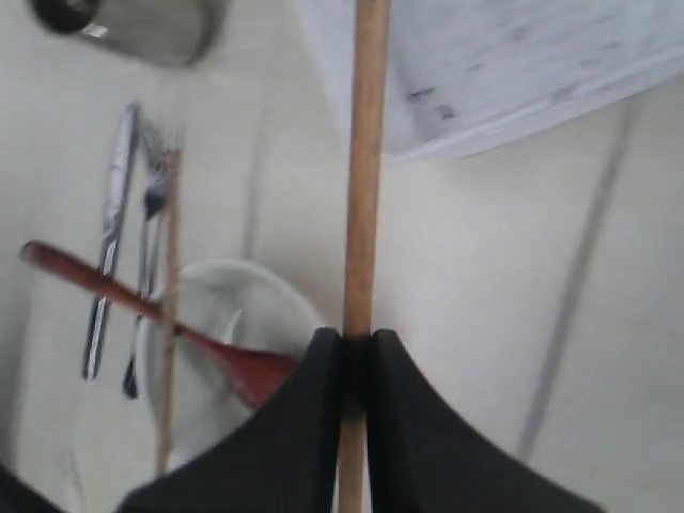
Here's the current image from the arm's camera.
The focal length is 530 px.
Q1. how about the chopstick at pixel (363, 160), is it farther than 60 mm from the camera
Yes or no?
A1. yes

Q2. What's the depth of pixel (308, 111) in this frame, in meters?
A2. 0.310 m

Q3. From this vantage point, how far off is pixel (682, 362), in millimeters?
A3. 235 mm

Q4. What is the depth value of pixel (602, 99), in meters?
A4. 0.225 m

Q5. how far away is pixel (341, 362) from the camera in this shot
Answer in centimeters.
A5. 10.5 cm

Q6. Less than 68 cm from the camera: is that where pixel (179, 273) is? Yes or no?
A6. yes

